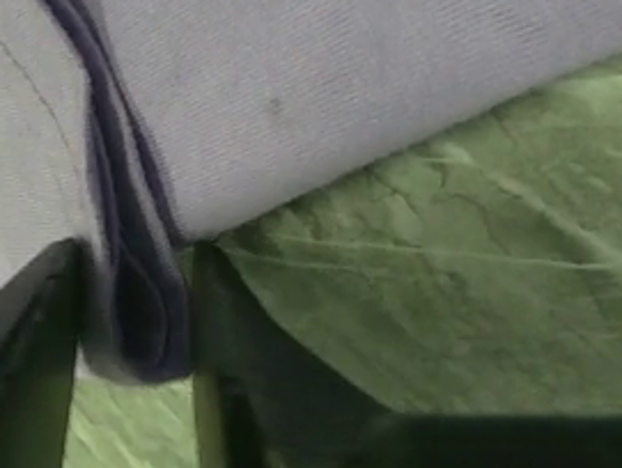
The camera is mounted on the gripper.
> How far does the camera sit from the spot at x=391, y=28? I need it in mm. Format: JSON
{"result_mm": 108}
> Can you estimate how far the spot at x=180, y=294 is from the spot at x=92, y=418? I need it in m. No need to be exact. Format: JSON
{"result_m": 0.07}
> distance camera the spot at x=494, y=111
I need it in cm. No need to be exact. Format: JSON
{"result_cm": 12}
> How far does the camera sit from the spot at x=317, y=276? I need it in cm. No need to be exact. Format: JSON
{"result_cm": 15}
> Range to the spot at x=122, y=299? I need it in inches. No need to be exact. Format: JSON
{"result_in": 6}
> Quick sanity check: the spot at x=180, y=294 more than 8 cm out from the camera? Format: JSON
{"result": true}
